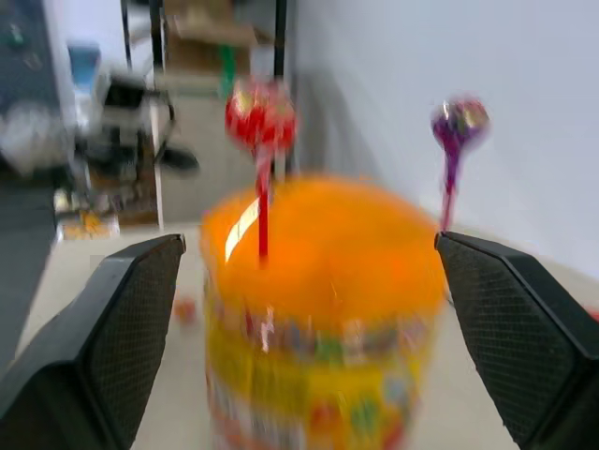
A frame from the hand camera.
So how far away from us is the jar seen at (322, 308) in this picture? 16.1 centimetres.
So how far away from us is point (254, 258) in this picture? 17.0 centimetres.
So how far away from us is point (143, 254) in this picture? 7.9 centimetres.
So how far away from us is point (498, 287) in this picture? 7.4 centimetres.
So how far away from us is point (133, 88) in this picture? 34.5 centimetres.
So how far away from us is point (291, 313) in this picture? 16.6 centimetres.
